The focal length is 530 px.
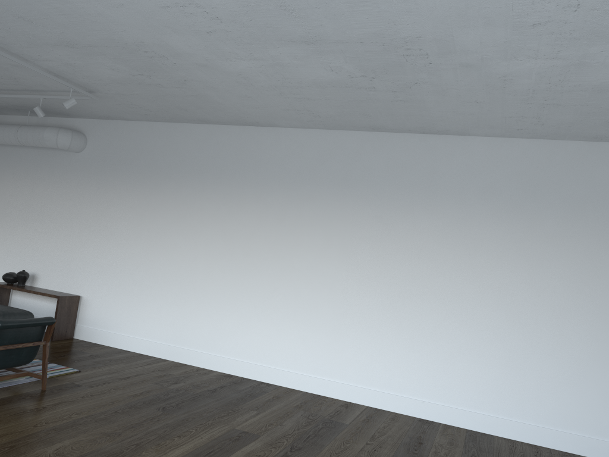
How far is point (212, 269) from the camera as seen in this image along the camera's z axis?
6960 mm

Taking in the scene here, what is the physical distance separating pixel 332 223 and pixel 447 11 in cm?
347

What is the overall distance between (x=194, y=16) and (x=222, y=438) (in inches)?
132

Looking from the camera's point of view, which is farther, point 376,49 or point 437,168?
point 437,168

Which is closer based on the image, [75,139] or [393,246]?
[393,246]

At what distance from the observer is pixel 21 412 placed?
437 centimetres

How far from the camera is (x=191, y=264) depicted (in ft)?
23.2

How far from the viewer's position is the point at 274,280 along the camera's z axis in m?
6.65

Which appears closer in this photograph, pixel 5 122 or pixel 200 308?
pixel 200 308

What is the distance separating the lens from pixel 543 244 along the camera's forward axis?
222 inches

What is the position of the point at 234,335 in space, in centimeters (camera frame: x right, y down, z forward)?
(-90, 137, 676)

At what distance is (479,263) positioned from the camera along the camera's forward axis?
5.84 m

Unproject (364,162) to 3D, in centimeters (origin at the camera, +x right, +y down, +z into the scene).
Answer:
(73, -81, 641)

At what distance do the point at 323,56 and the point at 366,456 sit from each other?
3.34 meters

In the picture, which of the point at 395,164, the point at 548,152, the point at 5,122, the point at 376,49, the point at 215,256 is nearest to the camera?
the point at 376,49

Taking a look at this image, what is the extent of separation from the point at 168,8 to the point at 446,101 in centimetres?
262

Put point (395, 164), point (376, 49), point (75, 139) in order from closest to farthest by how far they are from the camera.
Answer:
point (376, 49) → point (395, 164) → point (75, 139)

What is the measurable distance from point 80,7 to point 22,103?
426 centimetres

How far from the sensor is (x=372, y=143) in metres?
6.40

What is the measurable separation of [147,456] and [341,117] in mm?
3948

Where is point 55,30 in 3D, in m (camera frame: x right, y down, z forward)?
(-2.14, -1.70, 4.52)

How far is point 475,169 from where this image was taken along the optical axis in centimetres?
596

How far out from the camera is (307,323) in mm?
6447
